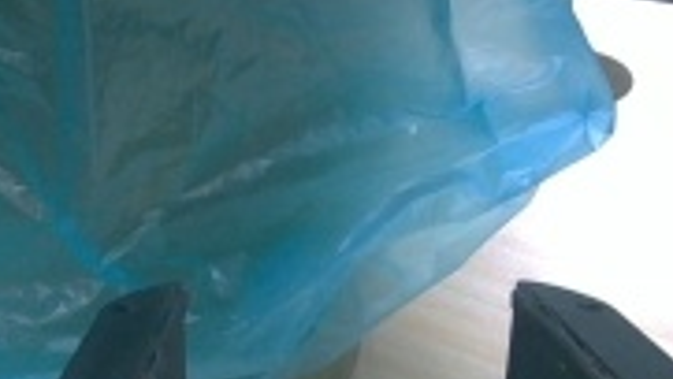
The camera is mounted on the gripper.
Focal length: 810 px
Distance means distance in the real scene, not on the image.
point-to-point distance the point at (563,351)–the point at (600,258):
21.0 centimeters.
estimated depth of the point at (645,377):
7.9 centimeters.
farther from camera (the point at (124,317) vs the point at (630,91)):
The point at (630,91).
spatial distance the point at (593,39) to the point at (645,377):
34.8 centimeters.
